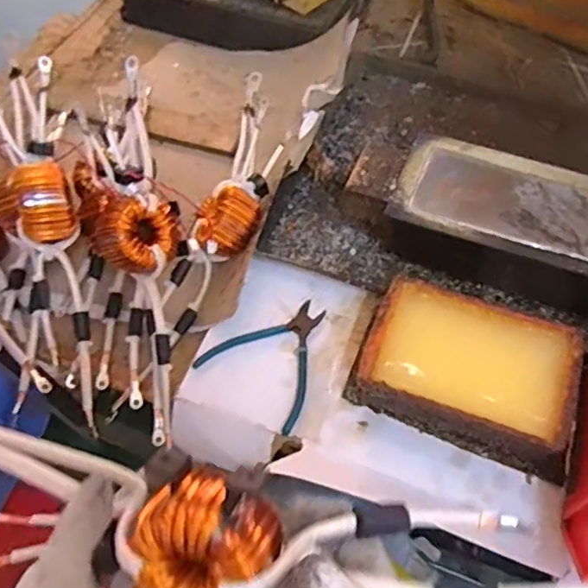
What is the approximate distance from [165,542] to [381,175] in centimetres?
47.3

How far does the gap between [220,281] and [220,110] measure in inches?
12.47

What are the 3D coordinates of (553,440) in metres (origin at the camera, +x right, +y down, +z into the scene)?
(0.236, 0.133, 0.496)

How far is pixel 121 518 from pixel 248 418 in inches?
10.43

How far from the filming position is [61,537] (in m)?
0.326

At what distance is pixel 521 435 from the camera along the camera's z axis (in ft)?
1.658

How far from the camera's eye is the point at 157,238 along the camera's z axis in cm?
64.5

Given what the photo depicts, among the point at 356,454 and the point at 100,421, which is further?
the point at 100,421

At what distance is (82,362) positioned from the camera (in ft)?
2.135

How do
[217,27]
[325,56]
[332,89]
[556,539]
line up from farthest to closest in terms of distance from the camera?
[217,27], [325,56], [332,89], [556,539]

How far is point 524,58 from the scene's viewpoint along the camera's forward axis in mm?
877

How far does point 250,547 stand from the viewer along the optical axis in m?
0.303

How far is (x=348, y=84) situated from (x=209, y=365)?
1.545 feet

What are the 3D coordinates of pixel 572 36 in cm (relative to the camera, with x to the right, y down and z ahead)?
(46.4, -42.8, 91.4)

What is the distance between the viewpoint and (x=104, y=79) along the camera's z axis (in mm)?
914

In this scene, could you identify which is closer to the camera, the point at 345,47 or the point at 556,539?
the point at 556,539

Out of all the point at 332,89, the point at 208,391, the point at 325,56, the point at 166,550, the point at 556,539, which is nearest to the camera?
the point at 166,550

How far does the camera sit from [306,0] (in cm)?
85.0

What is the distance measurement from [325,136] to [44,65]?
13.54 inches

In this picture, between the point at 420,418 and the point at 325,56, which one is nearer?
the point at 420,418

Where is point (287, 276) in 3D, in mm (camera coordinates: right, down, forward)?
(-6, -20, 666)

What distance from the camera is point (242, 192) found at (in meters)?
0.683

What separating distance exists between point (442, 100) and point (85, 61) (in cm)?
54.3
